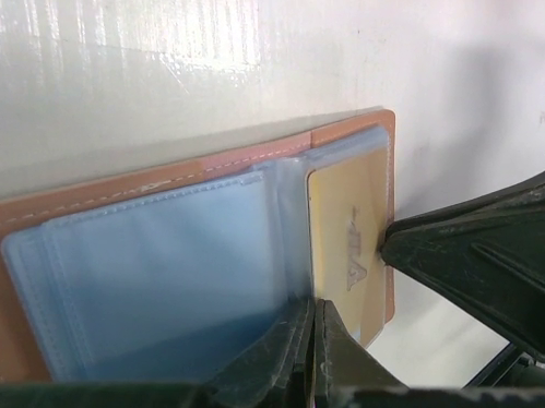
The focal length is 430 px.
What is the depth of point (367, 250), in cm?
18.0
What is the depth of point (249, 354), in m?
0.093
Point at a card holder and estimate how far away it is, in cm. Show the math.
Position in the image: (156, 286)
Opposite edges: (30, 321), (283, 262)
Span in the image = √((283 - 30)² + (321 - 262)²) = 260 px
Actual span ≈ 7.0 cm
Distance = focal length × actual span / span in the image = 430 × 7.0 / 260 = 11.6 cm
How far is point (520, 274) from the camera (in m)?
0.165
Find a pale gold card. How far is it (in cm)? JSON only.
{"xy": [348, 192], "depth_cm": 15.8}
